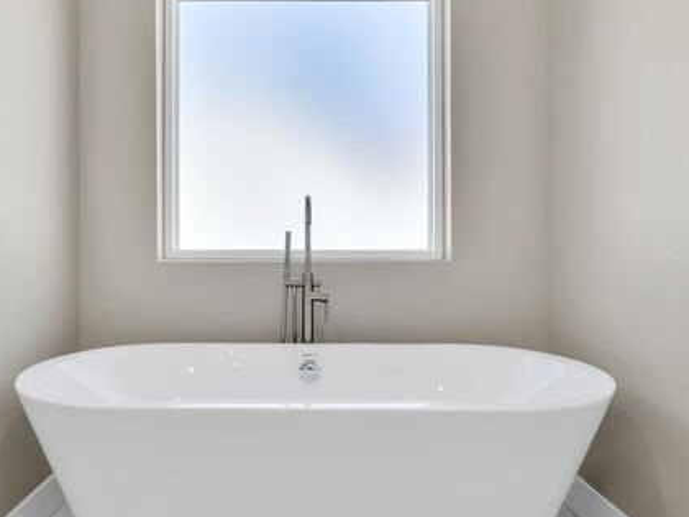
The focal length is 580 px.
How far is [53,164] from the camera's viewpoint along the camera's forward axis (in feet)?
7.08

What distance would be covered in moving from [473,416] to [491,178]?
138 centimetres

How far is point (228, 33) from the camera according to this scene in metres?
2.57

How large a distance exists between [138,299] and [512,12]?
201cm

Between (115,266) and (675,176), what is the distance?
6.74 feet

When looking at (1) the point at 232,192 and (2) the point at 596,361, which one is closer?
(2) the point at 596,361

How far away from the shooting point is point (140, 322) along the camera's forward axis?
7.93 feet

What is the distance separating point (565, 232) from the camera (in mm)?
2363

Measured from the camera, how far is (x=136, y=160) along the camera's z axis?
2414 mm

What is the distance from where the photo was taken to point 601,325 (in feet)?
6.88

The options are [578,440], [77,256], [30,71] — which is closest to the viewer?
[578,440]

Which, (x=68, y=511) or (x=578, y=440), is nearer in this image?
(x=578, y=440)

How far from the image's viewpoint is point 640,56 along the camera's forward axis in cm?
187

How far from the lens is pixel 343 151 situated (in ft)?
8.57

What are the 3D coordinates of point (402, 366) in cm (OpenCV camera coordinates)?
(22, 42, 226)

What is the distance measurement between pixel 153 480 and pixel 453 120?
185cm

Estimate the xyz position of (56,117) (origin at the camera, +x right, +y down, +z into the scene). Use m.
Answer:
(-1.14, -0.56, 2.18)

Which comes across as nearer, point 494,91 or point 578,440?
point 578,440

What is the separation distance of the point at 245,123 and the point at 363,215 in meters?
0.68

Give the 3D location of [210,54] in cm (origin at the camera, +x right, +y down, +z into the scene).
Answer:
(-61, -92, 256)

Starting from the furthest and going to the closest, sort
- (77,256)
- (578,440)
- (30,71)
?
1. (77,256)
2. (30,71)
3. (578,440)

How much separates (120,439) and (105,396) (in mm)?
690

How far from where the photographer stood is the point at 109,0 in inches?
93.7
